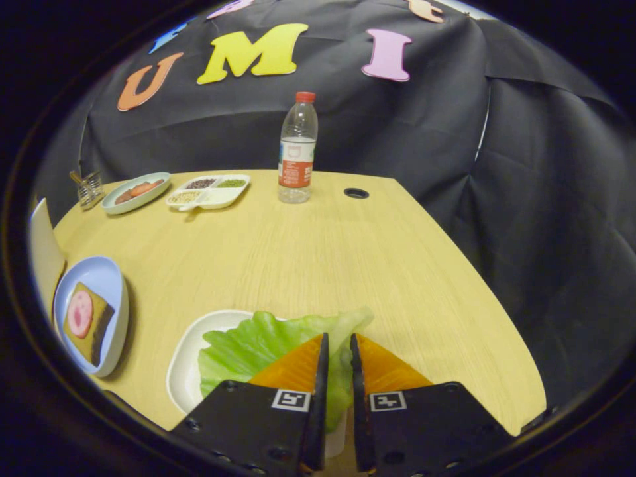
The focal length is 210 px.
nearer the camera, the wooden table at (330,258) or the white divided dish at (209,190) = wooden table
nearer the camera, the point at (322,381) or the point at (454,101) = point at (322,381)
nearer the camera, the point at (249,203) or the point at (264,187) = point at (249,203)
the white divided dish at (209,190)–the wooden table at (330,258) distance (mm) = 323
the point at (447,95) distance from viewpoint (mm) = 478
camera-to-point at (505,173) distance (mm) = 459
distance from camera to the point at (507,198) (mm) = 466
